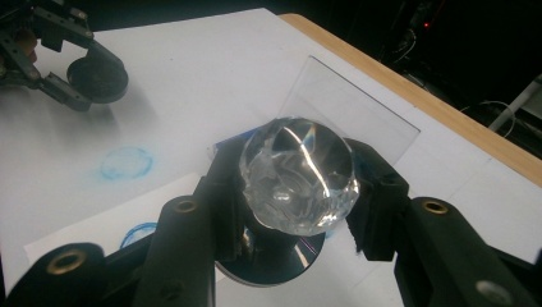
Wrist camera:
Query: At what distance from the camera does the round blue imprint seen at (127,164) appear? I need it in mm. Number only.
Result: 280
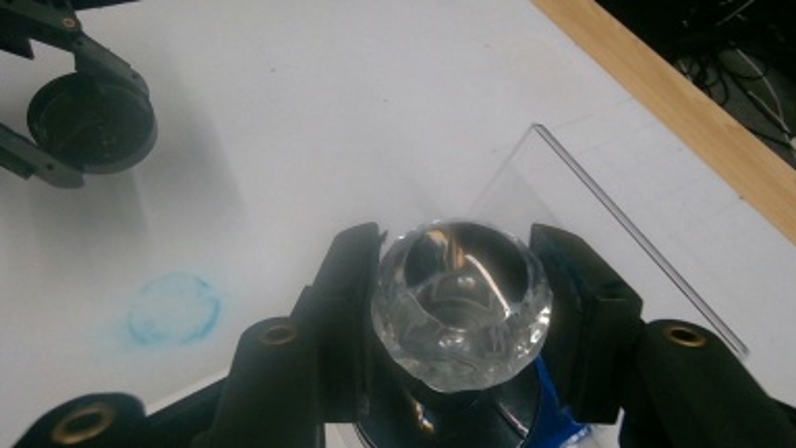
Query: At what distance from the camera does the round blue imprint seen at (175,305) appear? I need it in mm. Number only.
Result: 254
